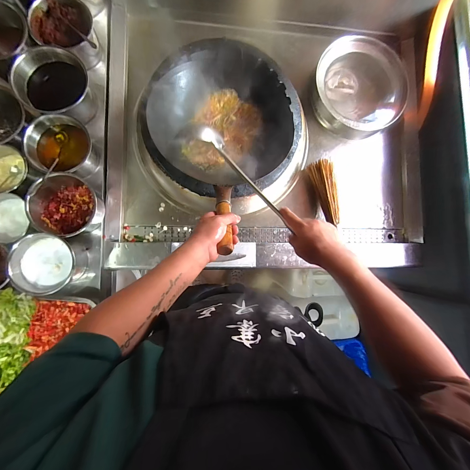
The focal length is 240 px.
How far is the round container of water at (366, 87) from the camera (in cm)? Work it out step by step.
Edges: (360, 35), (360, 139)
Actual size ≈ 35.1 cm
Size in the image = 139 − 35 = 104 px
Distance = focal length × actual size / size in the image = 240 × 35.1 / 104 = 81.0 cm
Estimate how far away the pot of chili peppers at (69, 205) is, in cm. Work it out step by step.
Edges: (25, 204), (103, 205)
Actual size ≈ 20.0 cm
Size in the image = √((103 − 25)² + (205 − 204)²) = 78 px
Distance = focal length × actual size / size in the image = 240 × 20.0 / 78 = 61.5 cm
